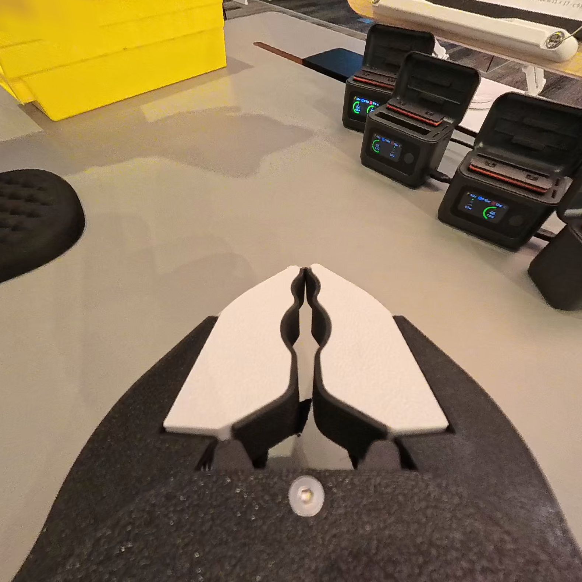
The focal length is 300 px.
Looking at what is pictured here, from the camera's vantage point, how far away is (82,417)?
175mm

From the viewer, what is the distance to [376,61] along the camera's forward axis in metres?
0.344

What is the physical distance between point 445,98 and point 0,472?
16.58 inches

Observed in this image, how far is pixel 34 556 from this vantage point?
50mm

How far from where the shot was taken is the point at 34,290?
0.754 feet

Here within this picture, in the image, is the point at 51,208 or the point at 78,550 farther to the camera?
the point at 51,208

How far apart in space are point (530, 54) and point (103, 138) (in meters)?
0.448

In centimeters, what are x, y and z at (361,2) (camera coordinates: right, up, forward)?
(8.6, 34.4, 34.7)

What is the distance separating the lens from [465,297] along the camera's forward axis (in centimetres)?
21.5

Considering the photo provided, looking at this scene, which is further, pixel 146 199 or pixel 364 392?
pixel 146 199

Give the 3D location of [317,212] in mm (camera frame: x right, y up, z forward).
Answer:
(26, 73, 274)

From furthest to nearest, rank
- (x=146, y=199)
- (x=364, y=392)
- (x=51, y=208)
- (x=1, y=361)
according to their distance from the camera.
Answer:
(x=146, y=199), (x=51, y=208), (x=1, y=361), (x=364, y=392)

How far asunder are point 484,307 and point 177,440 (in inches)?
8.73

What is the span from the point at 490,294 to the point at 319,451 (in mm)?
168

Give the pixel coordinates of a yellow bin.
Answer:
[113,45]

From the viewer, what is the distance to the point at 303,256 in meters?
0.243

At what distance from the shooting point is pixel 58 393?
184 mm

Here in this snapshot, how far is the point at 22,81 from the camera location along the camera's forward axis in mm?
339
